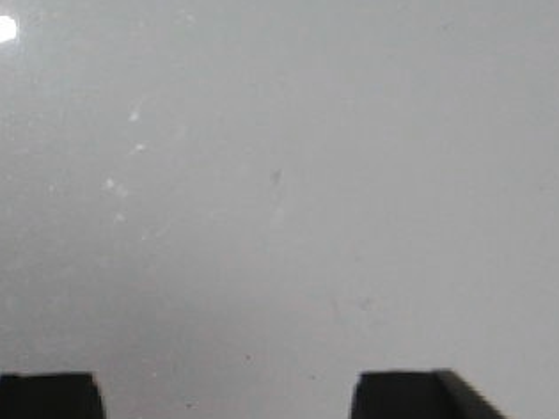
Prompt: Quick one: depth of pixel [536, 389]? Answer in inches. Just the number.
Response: 13.4

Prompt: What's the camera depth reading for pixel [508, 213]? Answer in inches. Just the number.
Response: 14.4

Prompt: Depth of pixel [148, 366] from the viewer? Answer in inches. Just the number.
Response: 12.8

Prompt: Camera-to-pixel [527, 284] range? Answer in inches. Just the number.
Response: 14.0

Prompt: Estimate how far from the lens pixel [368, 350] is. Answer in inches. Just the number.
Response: 13.3

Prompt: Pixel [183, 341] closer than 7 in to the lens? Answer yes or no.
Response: No

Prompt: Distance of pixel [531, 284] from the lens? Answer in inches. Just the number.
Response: 14.0

